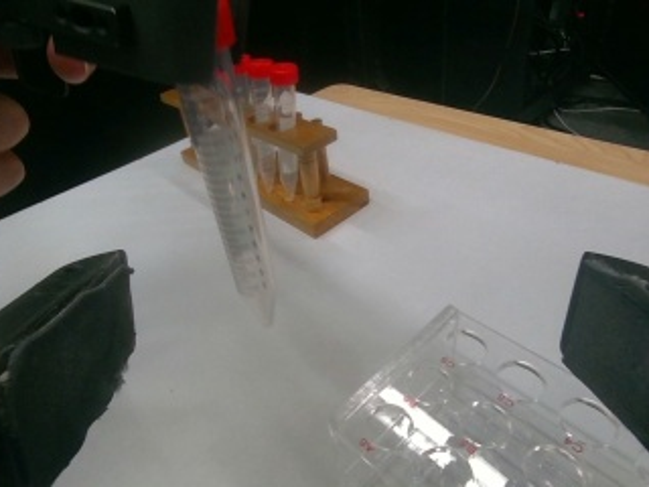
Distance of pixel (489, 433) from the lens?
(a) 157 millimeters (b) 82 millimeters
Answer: a
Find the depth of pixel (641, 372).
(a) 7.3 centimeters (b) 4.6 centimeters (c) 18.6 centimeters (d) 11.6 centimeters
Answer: a
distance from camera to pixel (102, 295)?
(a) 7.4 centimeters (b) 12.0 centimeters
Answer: a
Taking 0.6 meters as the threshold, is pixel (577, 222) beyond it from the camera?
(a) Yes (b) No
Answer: b
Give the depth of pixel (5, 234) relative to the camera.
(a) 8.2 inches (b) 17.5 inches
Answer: b
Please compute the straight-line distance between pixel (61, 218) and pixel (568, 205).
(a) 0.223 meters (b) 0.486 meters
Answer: b
